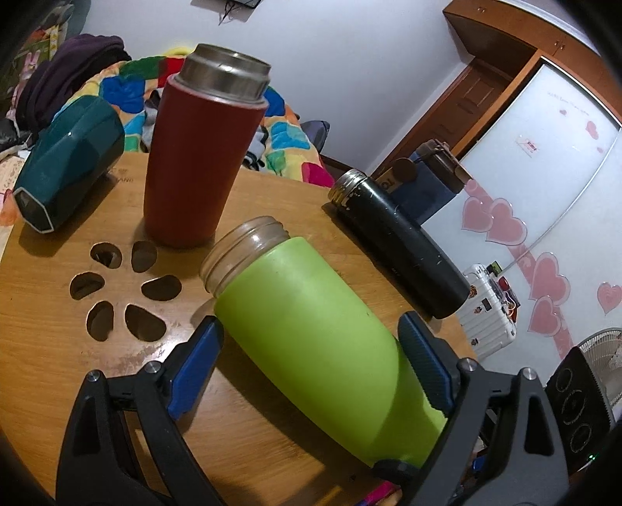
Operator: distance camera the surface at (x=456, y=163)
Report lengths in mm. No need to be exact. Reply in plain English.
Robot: The surface at (x=456, y=163) lies at roughly 241 mm from the camera.
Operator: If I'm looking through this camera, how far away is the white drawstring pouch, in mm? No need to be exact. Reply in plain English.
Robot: I'd need a view that shows the white drawstring pouch, and this one doesn't.
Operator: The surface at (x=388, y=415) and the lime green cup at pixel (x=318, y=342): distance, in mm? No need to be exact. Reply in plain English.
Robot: The real-world distance between the surface at (x=388, y=415) and the lime green cup at pixel (x=318, y=342) is approximately 50 mm.
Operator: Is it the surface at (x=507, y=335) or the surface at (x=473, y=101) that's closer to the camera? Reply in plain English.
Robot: Of the surface at (x=507, y=335) and the surface at (x=473, y=101), the shallower in depth is the surface at (x=507, y=335).
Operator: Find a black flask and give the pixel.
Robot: (x=400, y=241)
